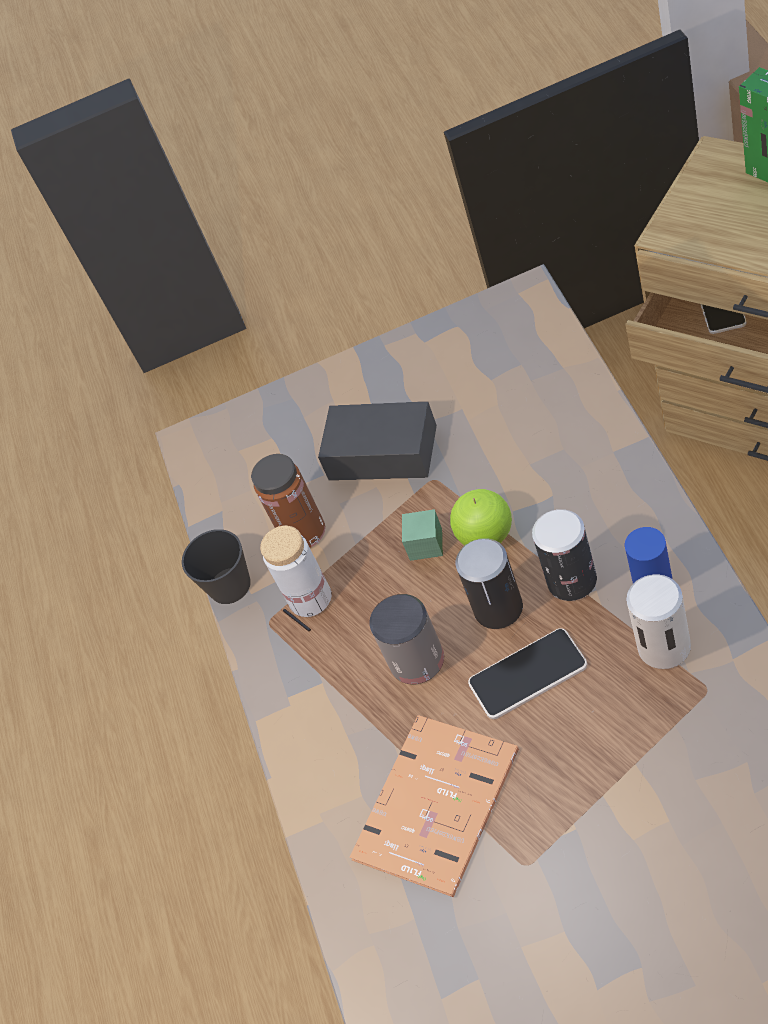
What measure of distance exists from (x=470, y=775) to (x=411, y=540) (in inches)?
13.65

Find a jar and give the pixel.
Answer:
(287, 497)

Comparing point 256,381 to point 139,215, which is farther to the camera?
point 256,381

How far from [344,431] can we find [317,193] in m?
1.993

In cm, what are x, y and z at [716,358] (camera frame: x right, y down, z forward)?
(62.3, -28.7, 283.3)

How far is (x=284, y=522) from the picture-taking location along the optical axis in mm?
2075

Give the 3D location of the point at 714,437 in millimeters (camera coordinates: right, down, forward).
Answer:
(696, -157, 3185)

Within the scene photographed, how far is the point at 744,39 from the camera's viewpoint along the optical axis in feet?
10.957

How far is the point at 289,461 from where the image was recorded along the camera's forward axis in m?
2.038

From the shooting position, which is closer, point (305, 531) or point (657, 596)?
point (657, 596)

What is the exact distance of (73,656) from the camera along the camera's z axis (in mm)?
3315

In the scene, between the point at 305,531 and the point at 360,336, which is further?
the point at 360,336

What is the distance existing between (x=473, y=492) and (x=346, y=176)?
2.194 meters

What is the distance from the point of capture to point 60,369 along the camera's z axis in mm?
3868

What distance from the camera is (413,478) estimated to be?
2161mm

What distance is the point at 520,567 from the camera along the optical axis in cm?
202.5

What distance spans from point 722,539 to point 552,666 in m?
1.261

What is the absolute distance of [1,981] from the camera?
289.8 cm

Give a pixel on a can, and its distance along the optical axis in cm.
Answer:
(659, 621), 178.9 cm
